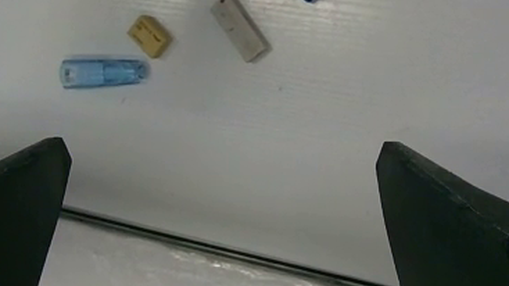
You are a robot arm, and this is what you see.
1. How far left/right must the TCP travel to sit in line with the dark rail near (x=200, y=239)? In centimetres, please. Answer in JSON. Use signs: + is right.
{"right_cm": -3.0}
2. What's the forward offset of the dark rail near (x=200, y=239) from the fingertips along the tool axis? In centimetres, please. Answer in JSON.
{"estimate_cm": 11.5}
